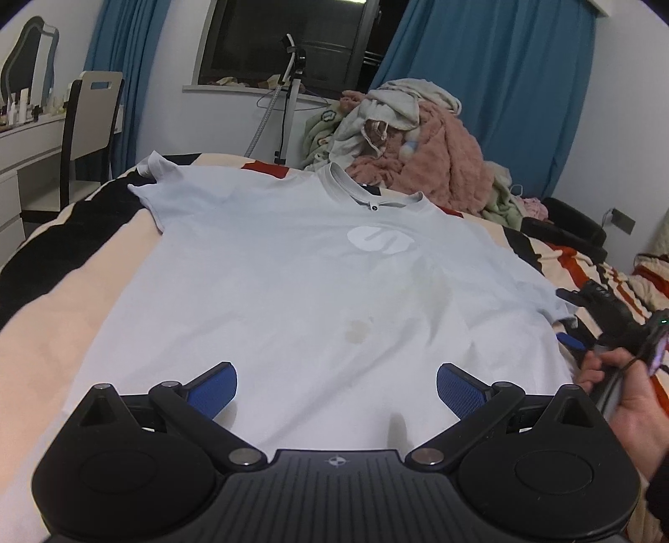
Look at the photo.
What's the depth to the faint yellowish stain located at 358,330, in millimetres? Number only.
284
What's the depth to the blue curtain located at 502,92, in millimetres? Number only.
1369
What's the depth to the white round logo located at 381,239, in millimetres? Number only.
467
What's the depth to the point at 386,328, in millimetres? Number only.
297
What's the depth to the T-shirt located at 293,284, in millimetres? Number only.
317
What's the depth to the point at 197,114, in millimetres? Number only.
1418
